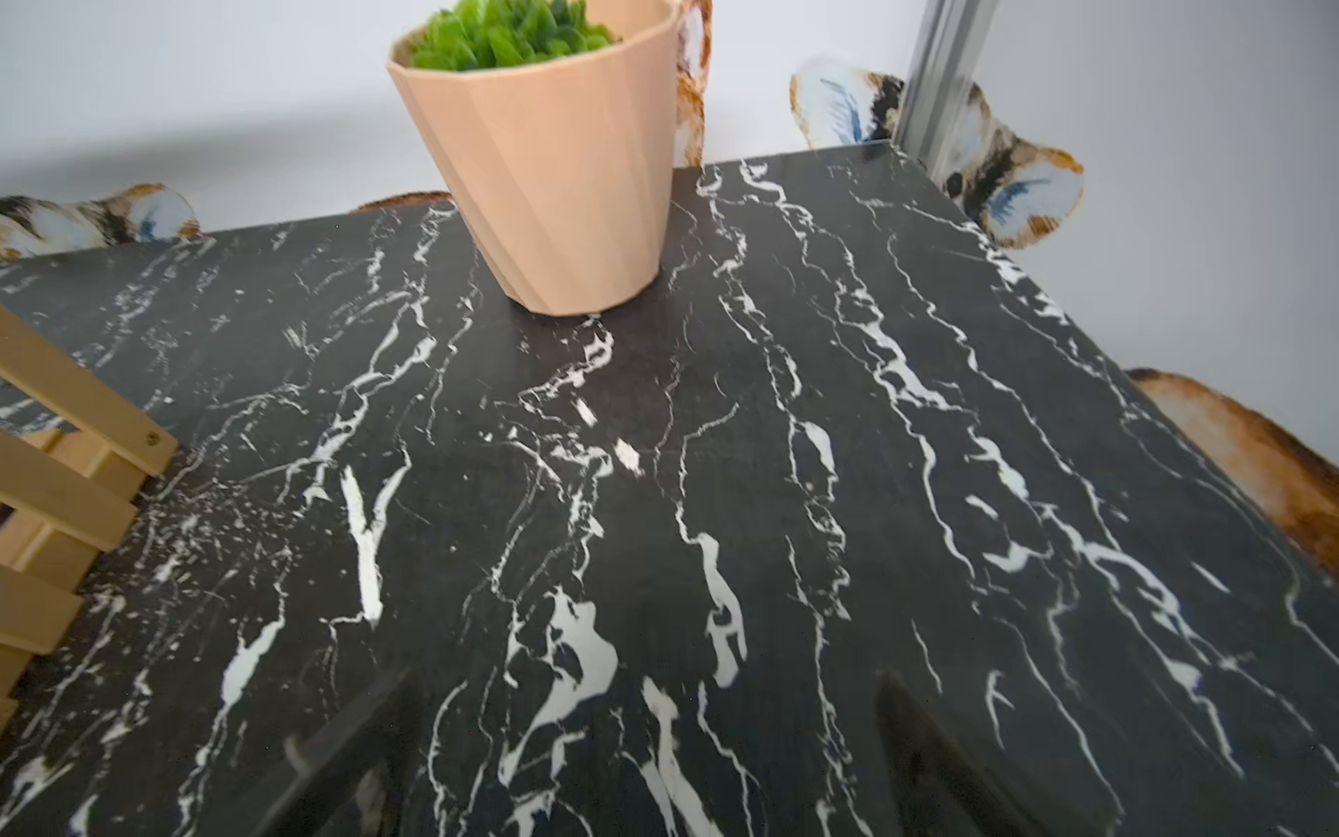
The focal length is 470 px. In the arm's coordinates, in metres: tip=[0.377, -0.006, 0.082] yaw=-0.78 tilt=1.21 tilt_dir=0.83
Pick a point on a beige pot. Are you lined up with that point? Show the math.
Beige pot: at (551, 141)
Where the gripper would land if it went straight down: (672, 758)
Gap right in the image ≈ -0.041 m
Gap up in the image ≈ 0.186 m
Image right, in the arm's axes = (cos(yaw), sin(yaw)) = (cos(-0.78), sin(-0.78)) = (0.711, -0.703)
Image up, in the arm's axes = (-sin(yaw), cos(yaw)) = (0.703, 0.711)
Move = gap right · image right + gap up · image up = -0.041 · (0.711, -0.703) + 0.186 · (0.703, 0.711) = (0.102, 0.161) m
Target = tip + move = (0.377, -0.006) + (0.102, 0.161) = (0.479, 0.155) m
Length of the move = √(0.102² + 0.161²) = 0.191 m
Lined up (within 0.02 m)? 0.191 ≥ 0.02, so no
